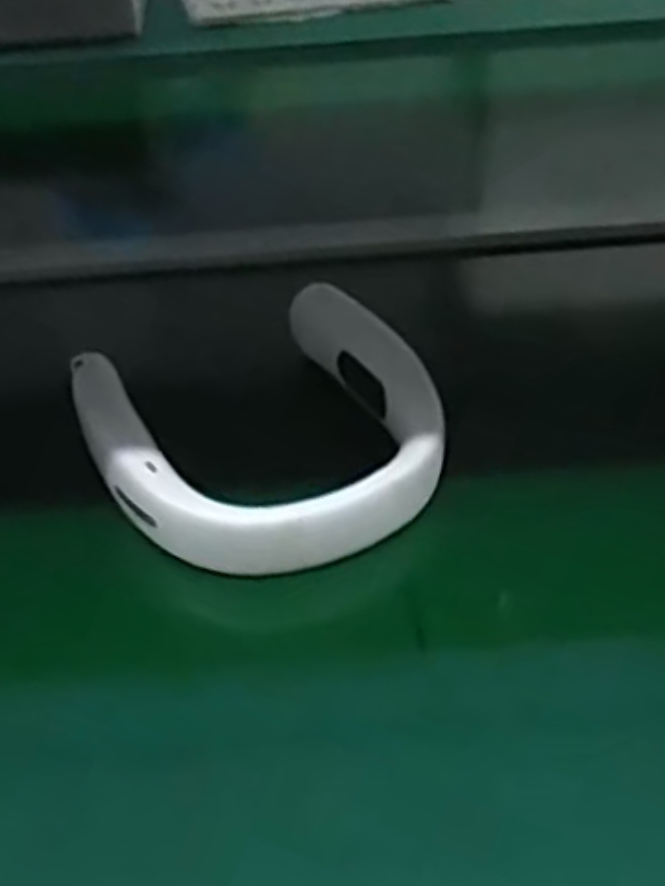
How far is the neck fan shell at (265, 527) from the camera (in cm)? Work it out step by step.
Opposite edges: (106, 488), (437, 388)
Real size ≈ 19.9 cm
Size in pixels = sqrt((437 - 106)^2 + (488 - 388)^2) = 346 px
Focal length ≈ 1050 px
Depth = focal length * real size / size in pixels = 1050 * 19.9 / 346 = 60.4 cm
